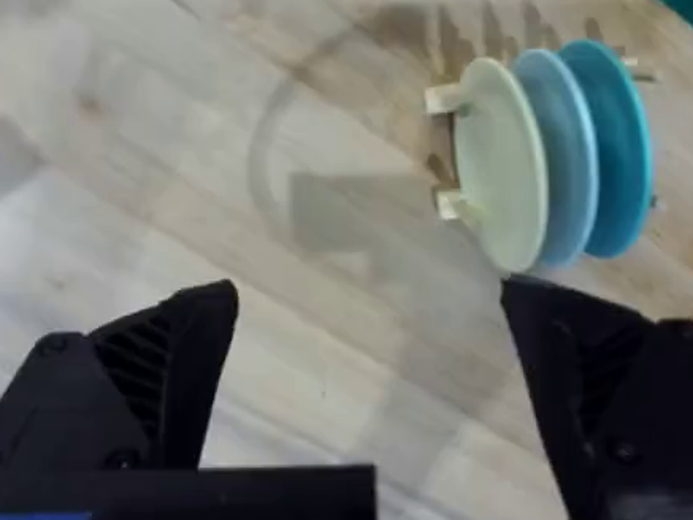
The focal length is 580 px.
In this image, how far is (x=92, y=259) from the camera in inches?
15.86

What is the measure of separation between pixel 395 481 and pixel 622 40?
0.354 m

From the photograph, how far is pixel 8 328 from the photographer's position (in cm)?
42.3

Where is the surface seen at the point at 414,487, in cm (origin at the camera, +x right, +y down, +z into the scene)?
(5.4, 18.1, 46.3)

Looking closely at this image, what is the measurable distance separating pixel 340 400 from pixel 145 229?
0.186m

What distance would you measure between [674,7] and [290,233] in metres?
0.272

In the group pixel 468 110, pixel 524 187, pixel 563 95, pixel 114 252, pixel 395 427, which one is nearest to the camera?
pixel 563 95

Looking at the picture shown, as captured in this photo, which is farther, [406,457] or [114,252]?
[406,457]

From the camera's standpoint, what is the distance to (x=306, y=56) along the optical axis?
1.154 feet

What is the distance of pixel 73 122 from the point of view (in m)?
0.371

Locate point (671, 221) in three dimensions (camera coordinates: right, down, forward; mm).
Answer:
(218, -26, 382)

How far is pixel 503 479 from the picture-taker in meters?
0.459

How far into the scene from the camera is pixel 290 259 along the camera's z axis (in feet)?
1.309

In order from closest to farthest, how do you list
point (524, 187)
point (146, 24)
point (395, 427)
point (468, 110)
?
point (524, 187), point (468, 110), point (146, 24), point (395, 427)

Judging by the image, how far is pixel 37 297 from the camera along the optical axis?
1.357 ft

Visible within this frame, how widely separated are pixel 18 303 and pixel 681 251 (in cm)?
46.1

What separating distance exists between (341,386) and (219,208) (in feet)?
0.518

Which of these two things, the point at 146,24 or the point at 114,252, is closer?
the point at 146,24

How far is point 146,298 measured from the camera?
0.412 m

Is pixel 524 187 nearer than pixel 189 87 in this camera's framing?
Yes

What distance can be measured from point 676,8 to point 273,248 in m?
0.289

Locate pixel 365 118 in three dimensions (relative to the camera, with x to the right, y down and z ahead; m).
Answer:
(0.012, -0.090, 0.364)

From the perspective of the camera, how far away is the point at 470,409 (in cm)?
43.7
